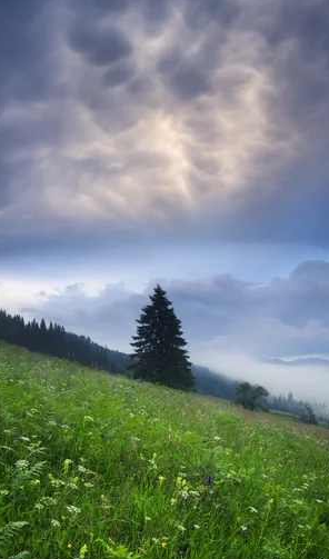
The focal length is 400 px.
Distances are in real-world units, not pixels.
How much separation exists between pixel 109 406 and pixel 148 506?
146 inches

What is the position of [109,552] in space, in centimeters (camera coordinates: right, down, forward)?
(-57, 284, 426)

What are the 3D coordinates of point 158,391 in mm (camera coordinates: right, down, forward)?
(-318, 5664, 20227)

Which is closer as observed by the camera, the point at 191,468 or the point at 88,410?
the point at 191,468

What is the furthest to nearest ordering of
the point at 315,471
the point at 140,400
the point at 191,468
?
the point at 140,400
the point at 315,471
the point at 191,468

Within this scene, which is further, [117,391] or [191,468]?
[117,391]

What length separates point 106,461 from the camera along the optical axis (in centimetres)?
639

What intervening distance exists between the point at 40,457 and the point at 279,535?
137 inches

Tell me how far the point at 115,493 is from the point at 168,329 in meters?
36.2

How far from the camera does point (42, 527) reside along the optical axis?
178 inches

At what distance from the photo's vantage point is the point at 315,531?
6.31 meters

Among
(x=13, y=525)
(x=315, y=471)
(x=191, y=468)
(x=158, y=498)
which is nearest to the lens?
(x=13, y=525)

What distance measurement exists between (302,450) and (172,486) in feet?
31.9

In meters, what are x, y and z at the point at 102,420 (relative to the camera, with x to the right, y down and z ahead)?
(-1.17, 2.69, 7.68)

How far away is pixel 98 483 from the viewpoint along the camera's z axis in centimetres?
575

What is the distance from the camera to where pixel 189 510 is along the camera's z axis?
17.7ft

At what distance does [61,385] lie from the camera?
13.7m

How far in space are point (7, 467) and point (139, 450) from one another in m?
2.55

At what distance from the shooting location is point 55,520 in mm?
4317

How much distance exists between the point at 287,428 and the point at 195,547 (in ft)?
55.3

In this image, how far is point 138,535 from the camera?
477cm

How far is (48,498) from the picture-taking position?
4.73 m

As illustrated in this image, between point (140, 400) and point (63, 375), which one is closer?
point (140, 400)
